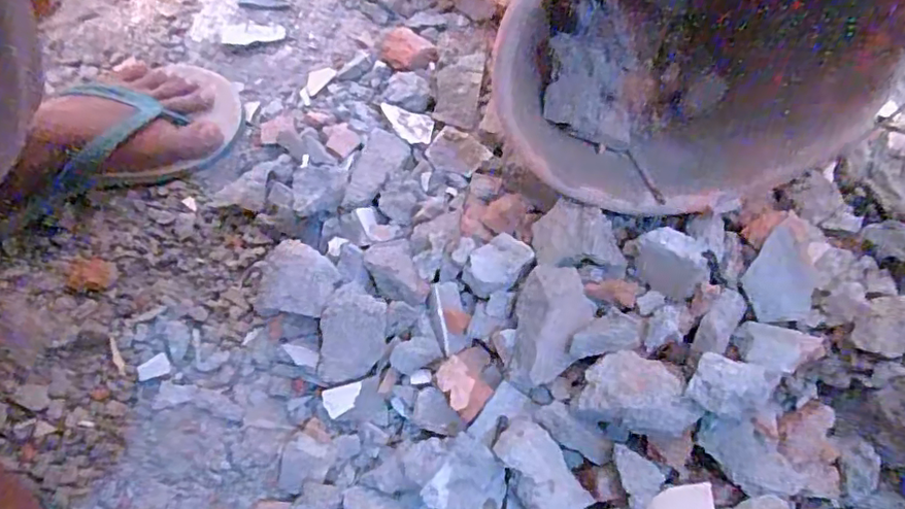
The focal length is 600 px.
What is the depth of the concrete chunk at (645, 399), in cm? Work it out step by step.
Opposite edges: (584, 377), (703, 412)
True span ≈ 8.5 cm
Apparent span = √((703 − 584)² + (412 − 377)²) = 124 px
Distance = focal length × true span ÷ apparent span = 600 × 8.5 ÷ 124 = 41.1 cm
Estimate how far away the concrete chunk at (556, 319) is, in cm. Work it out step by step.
Opposite edges: (549, 265), (534, 387)
True span ≈ 9.2 cm
Apparent span = √((549 − 534)² + (387 − 265)²) = 123 px
Distance = focal length × true span ÷ apparent span = 600 × 9.2 ÷ 123 = 44.9 cm
